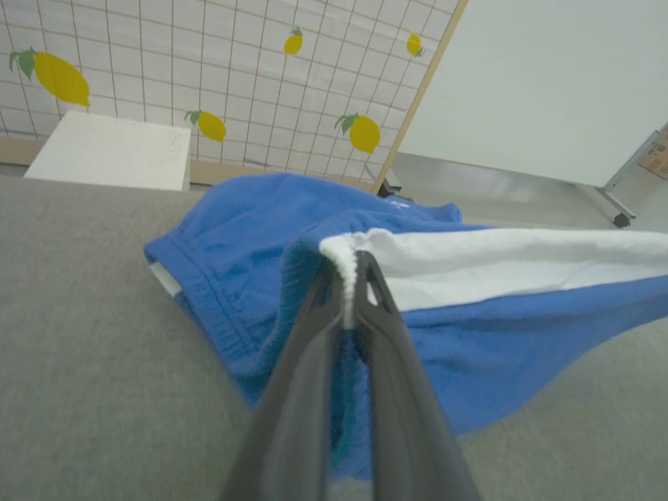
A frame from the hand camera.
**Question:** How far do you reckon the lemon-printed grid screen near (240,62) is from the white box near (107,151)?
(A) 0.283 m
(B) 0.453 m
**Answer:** (A) 0.283 m

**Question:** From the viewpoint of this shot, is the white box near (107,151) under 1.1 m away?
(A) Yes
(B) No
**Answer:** (A) Yes

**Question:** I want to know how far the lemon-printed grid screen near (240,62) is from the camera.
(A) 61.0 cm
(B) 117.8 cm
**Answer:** (A) 61.0 cm

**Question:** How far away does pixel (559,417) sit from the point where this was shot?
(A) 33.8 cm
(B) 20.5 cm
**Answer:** (B) 20.5 cm

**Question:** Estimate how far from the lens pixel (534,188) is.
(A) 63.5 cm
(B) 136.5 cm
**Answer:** (B) 136.5 cm

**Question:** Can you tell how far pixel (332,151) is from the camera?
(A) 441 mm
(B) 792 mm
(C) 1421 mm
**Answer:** (B) 792 mm

